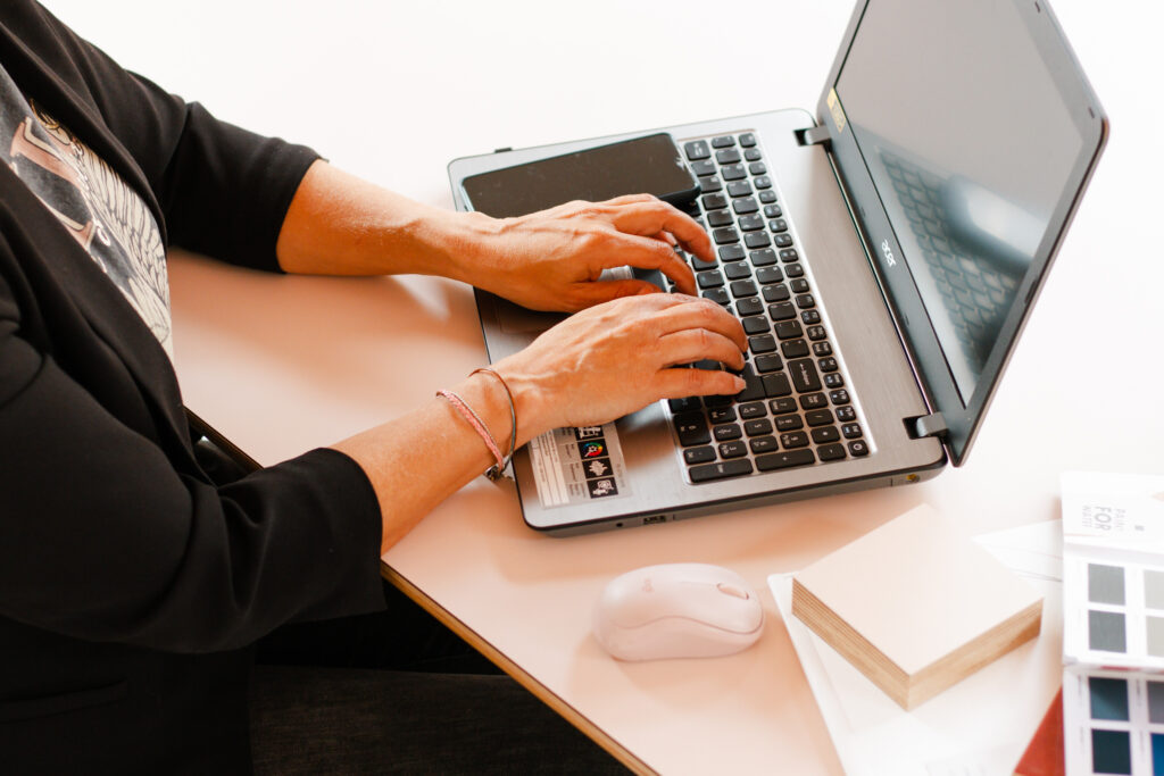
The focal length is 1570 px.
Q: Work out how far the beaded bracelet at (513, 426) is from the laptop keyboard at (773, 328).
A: 19.6 cm.
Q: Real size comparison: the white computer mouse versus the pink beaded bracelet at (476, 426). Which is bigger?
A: The white computer mouse.
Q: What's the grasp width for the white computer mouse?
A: 5.5 cm.
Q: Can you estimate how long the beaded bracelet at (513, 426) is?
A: 6.9 cm.
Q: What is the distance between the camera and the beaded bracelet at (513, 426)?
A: 100.6 cm.
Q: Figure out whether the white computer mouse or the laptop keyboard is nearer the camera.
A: The white computer mouse.
